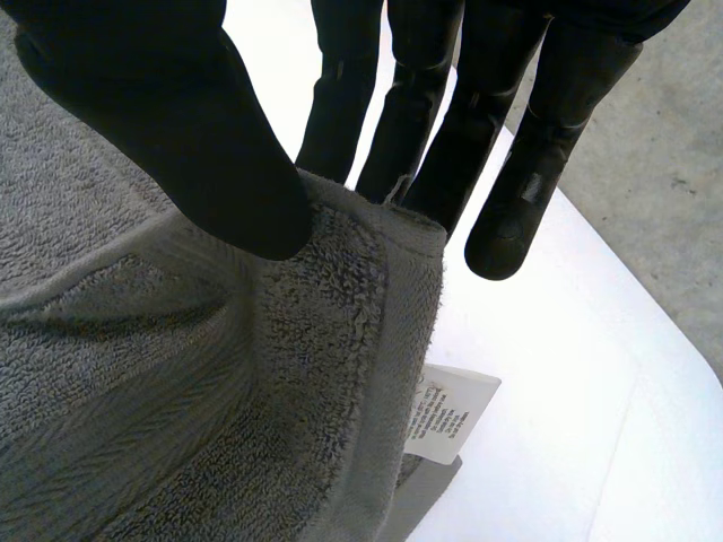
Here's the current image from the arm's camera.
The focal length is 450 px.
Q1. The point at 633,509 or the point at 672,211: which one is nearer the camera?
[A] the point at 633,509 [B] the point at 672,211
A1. [A]

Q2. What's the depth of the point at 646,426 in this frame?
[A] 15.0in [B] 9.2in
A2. [A]

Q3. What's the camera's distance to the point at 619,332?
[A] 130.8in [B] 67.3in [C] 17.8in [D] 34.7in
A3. [C]

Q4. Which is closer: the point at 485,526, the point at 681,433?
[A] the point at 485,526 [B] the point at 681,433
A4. [A]

